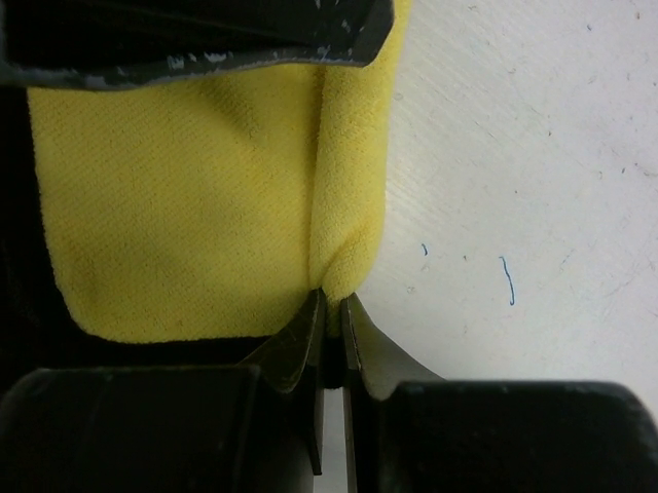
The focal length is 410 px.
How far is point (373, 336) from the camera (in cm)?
9.9
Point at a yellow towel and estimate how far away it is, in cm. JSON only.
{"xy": [207, 204], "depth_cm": 13.0}
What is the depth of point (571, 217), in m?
0.185
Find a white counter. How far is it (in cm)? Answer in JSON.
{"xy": [535, 155], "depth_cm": 17.5}
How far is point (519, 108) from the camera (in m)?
0.170
